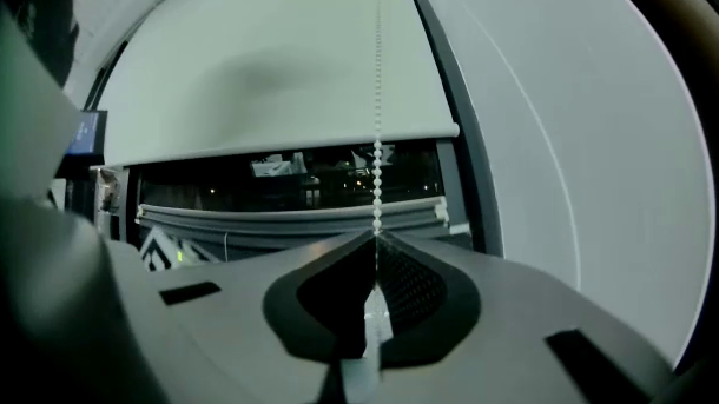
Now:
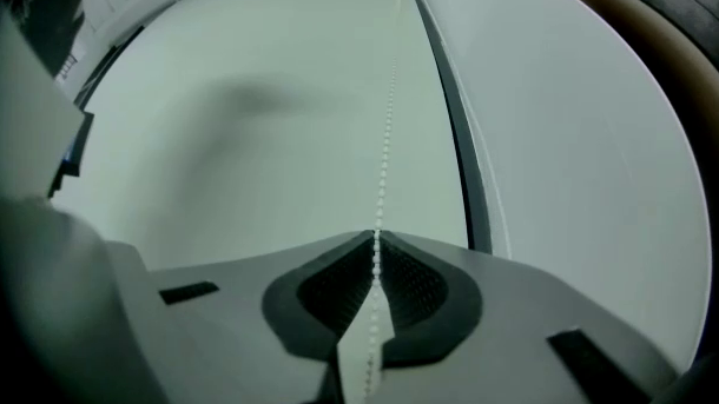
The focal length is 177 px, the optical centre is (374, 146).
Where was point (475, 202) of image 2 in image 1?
[470, 133]
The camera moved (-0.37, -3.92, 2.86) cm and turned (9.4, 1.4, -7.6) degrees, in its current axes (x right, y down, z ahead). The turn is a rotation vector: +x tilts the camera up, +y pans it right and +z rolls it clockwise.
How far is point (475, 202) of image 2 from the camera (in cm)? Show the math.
In image 1: (470, 133)
Lens distortion: too large to triangulate
Depth by eye ≈ 23.7 cm
